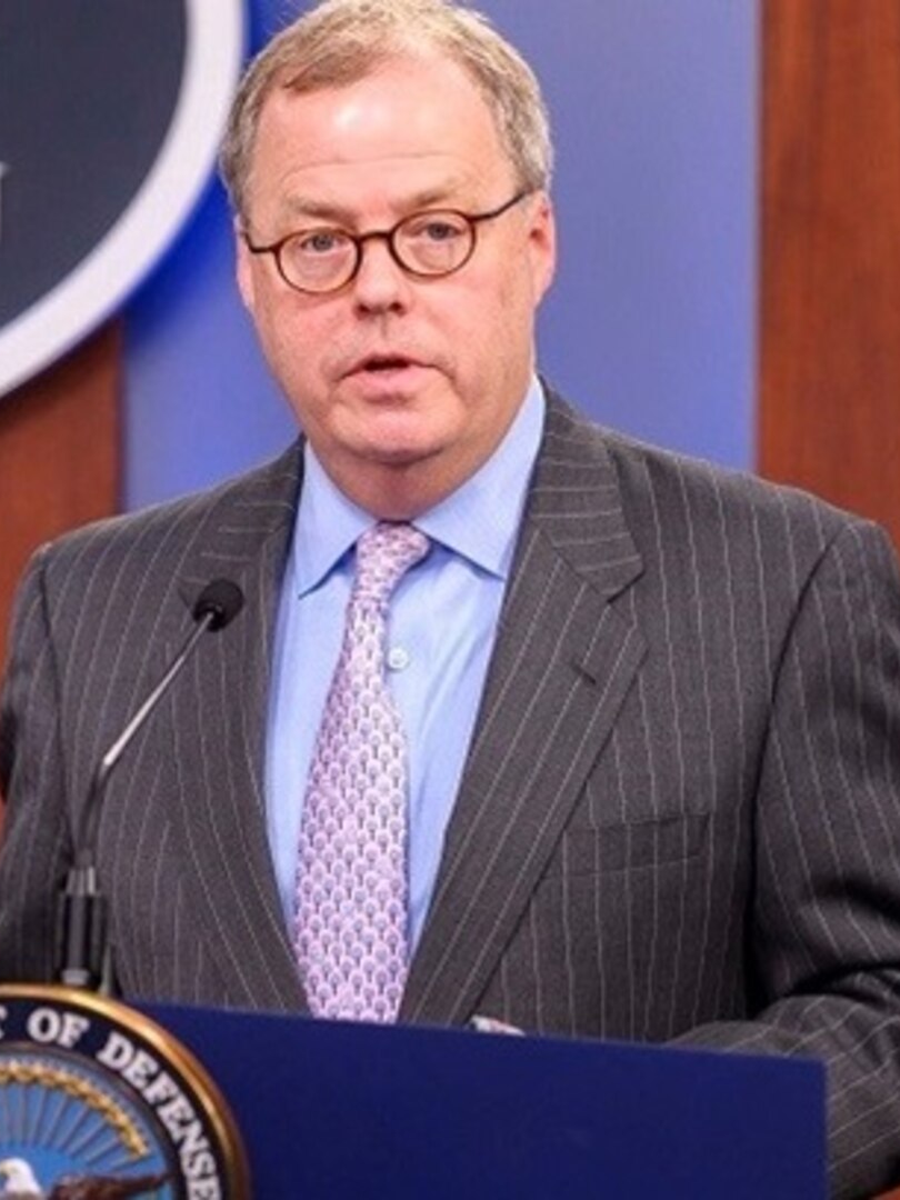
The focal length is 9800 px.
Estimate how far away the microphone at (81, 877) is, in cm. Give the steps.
Opposite edges: (205, 584), (70, 989)
Actual span across the line of sight ≈ 21.1 cm
Span in the image = √((205 − 70)² + (989 − 584)²) = 427 px
Depth = focal length × actual span / span in the image = 9800 × 21.1 / 427 = 484.3 cm
